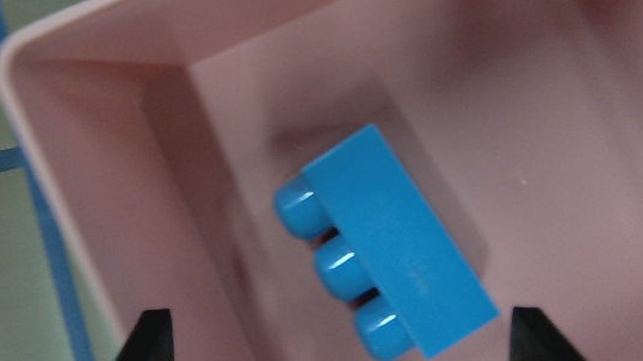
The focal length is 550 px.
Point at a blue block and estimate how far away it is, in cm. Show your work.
Location: (391, 247)
Opposite edges: (319, 158), (445, 348)
Apparent size = sqrt((445 - 319)^2 + (348 - 158)^2) = 228 px
Real size ≈ 9.6 cm
Distance = focal length * real size / apparent size = 550 * 9.6 / 228 = 23.2 cm
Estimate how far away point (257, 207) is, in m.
0.268
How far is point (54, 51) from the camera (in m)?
0.176
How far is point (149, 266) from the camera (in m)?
0.196
